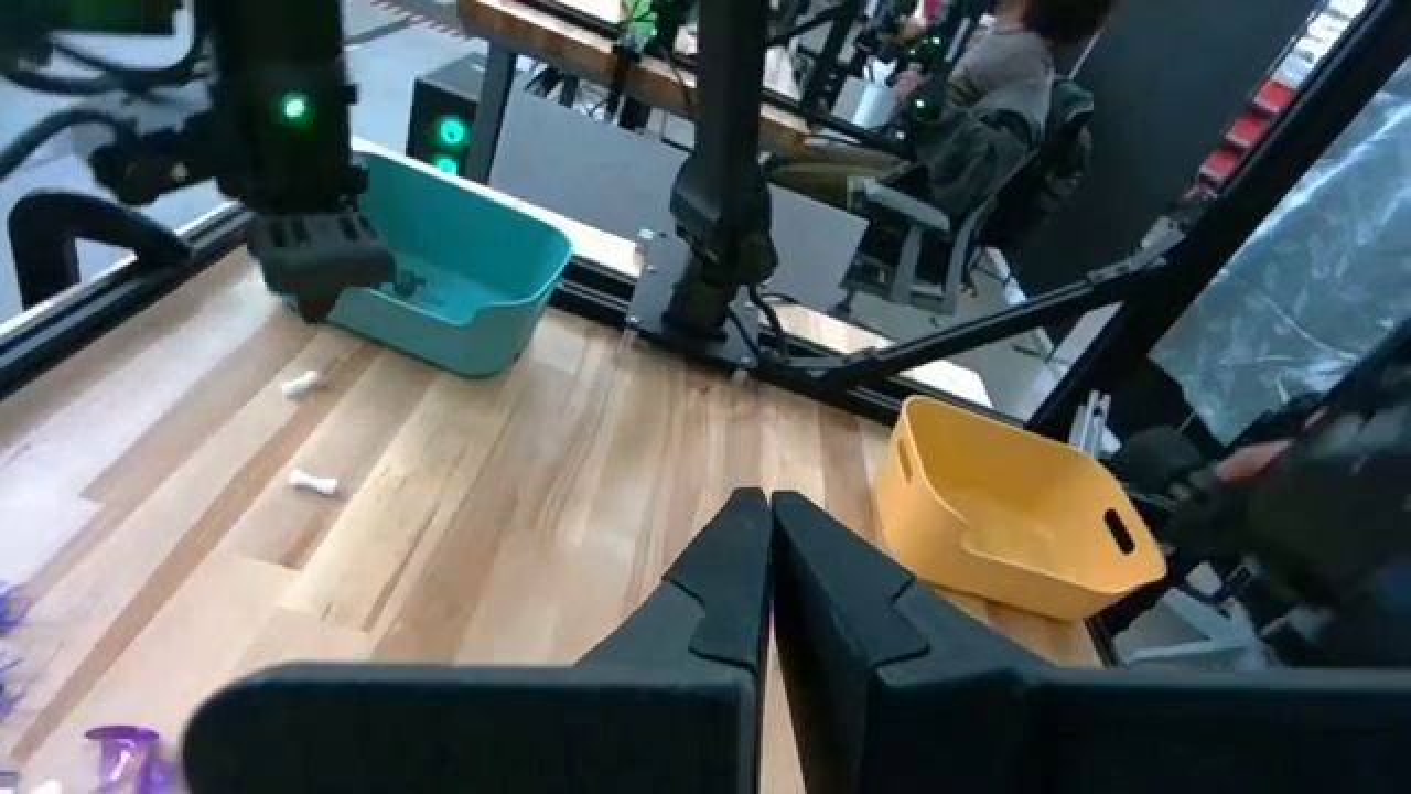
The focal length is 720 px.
### Does the orange tray at pixel [1006, 514] fit in 0.3 m of space side to side? Answer yes or no.
Yes.

### What is the depth value of the orange tray at pixel [1006, 514]? Roughly is fine.
0.64 m.

